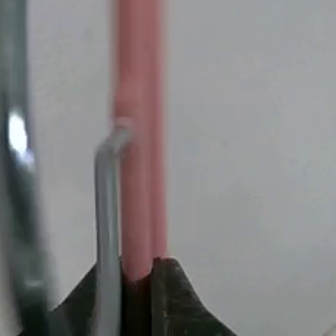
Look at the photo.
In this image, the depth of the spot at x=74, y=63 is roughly 28 centimeters.
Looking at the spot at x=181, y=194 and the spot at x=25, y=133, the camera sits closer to the spot at x=25, y=133.
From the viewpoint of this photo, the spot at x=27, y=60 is 26 centimeters away.
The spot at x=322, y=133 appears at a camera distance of 43 centimeters.
